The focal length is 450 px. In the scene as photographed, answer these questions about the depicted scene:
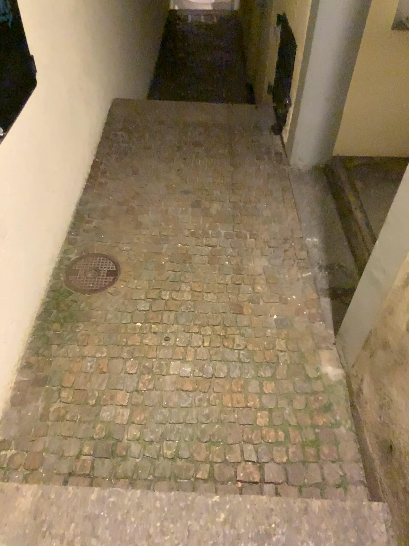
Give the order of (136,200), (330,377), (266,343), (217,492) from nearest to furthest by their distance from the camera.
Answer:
(217,492) < (330,377) < (266,343) < (136,200)

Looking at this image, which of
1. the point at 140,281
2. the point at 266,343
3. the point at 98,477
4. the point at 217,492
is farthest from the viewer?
the point at 140,281

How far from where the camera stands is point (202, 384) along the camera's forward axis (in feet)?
6.36

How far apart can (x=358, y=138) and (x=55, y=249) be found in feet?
6.53

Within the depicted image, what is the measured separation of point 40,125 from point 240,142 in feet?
5.43

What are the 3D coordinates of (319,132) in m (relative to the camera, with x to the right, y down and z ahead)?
(0.74, -0.86, 2.87)

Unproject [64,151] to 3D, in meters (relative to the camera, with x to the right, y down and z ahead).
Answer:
(-0.76, -0.63, 2.45)

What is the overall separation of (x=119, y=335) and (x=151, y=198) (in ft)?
3.48

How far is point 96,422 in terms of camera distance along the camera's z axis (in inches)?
71.3

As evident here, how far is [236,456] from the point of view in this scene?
1.71 metres

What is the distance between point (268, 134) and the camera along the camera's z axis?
3.44 metres

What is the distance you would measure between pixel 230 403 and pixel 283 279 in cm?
77

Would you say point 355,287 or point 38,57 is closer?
point 355,287

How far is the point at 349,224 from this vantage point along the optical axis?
8.69ft

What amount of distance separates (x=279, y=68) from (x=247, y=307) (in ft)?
6.73

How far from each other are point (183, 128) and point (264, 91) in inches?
27.8

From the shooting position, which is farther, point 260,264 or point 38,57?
point 260,264

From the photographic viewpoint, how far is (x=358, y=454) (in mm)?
1689

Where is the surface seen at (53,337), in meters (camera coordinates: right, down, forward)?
(-0.70, 0.32, 2.10)

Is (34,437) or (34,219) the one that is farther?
(34,219)

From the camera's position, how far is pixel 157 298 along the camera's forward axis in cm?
228

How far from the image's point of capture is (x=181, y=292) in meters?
2.31

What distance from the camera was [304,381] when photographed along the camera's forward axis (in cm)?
194
